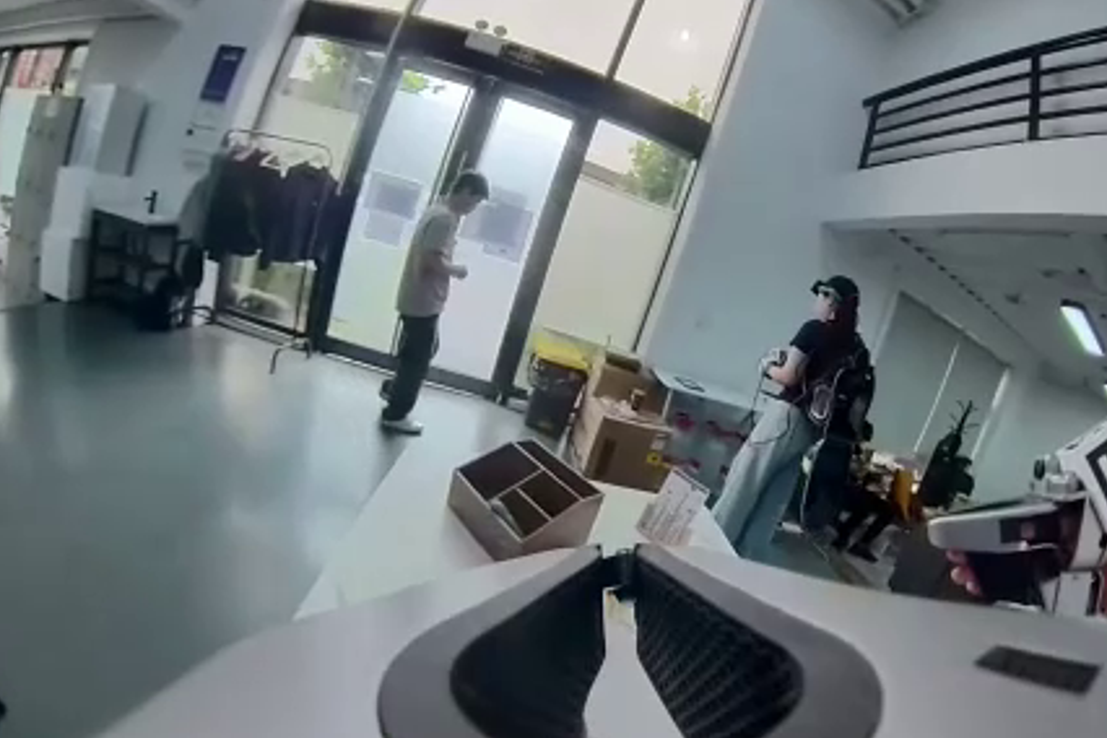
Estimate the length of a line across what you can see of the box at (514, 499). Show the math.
Real size: about 23.4 cm
Edges: (451, 511), (589, 485)
Size in the image = sqrt((589 - 451)^2 + (511 - 485)^2) = 140 px
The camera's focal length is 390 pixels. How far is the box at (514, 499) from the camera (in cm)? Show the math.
Depth = focal length * real size / size in the image = 390 * 23.4 / 140 = 65.2 cm
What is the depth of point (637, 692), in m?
0.38
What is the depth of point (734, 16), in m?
2.81
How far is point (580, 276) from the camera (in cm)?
309.4
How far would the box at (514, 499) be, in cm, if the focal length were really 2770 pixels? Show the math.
Depth = focal length * real size / size in the image = 2770 * 23.4 / 140 = 463.0 cm
